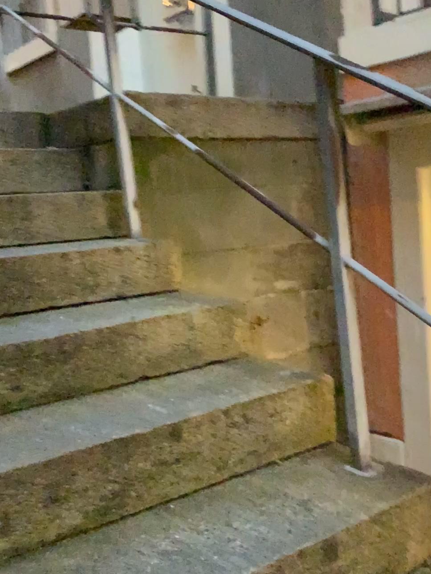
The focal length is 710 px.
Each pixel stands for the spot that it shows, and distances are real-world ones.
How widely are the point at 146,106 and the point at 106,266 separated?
77 centimetres

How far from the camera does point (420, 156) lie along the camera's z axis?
2755 millimetres

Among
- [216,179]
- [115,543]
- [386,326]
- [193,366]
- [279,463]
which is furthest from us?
[386,326]

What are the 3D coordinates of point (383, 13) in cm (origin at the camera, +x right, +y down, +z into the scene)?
(71, -116, 295)

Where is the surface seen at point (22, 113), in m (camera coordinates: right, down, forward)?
(-0.79, -0.71, 2.84)

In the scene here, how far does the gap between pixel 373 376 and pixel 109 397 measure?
1632mm

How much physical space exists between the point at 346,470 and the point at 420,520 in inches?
7.1

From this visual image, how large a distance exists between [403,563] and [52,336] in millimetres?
916

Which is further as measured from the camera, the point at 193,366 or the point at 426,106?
the point at 426,106

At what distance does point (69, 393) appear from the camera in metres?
1.69

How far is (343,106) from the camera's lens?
9.11 feet

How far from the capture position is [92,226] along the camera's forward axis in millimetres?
2398

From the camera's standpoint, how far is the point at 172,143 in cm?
251

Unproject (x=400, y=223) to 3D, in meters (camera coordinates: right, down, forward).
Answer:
(0.75, -0.26, 2.87)

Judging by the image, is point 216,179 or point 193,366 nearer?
point 193,366

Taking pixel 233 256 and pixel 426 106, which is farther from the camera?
pixel 233 256

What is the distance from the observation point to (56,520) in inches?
52.8

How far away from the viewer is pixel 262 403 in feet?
5.51

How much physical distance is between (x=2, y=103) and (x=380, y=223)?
64.7 inches

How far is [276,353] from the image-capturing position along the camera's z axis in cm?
289

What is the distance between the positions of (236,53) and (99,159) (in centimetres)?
124

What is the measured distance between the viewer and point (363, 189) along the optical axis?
9.69ft

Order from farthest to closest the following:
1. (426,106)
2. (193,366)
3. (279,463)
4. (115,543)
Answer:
(426,106) > (193,366) > (279,463) > (115,543)
